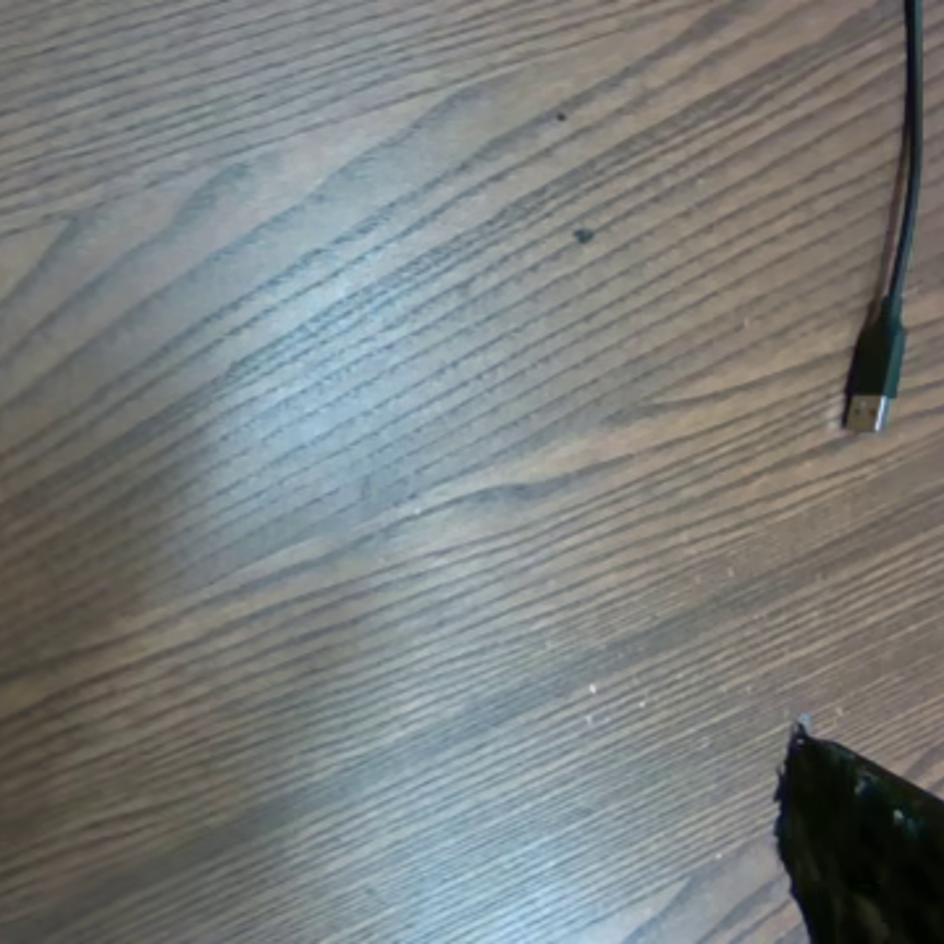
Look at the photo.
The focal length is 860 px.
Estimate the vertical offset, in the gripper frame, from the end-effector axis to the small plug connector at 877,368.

2.9 cm down

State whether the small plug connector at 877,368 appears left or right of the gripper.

right

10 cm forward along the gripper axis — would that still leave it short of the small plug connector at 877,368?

yes

